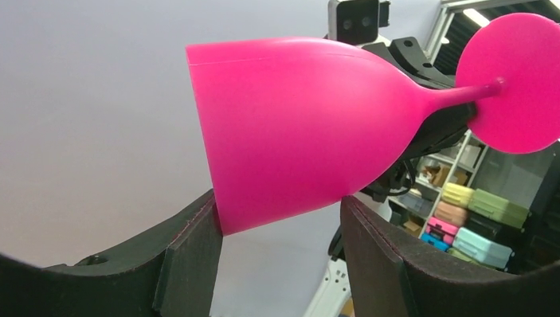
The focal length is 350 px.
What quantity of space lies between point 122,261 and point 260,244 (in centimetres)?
78.1

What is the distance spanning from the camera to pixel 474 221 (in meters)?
3.793

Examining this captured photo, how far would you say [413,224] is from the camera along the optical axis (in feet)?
14.913

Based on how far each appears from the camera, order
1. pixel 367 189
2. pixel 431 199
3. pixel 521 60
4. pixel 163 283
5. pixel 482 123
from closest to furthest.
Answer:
pixel 163 283 < pixel 521 60 < pixel 482 123 < pixel 367 189 < pixel 431 199

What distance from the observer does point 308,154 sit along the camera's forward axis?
0.416 feet

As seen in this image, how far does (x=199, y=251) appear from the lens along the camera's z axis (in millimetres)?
105

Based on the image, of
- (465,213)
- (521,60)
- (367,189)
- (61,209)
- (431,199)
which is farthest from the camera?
(431,199)

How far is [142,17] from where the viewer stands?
24.34 inches

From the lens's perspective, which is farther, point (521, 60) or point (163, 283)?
point (521, 60)

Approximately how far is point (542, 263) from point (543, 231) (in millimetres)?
332

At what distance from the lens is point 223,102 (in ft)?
0.379

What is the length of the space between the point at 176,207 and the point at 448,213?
4039mm

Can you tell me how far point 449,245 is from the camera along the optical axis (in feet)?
12.939

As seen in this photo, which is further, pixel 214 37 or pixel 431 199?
pixel 431 199

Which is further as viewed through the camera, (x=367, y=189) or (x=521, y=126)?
(x=367, y=189)

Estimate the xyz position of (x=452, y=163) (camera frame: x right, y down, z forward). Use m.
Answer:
(2.167, 0.065, 4.273)

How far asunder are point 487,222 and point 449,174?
764 millimetres

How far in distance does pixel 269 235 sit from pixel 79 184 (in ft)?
1.386

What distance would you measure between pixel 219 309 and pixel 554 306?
89.6 cm

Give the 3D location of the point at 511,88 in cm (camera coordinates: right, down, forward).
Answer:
(13.5, -4.1, 19.8)

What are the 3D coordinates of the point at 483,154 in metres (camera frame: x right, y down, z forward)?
(2.631, -0.046, 4.382)

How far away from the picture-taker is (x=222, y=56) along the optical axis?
12.0 cm

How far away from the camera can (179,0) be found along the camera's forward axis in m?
0.631
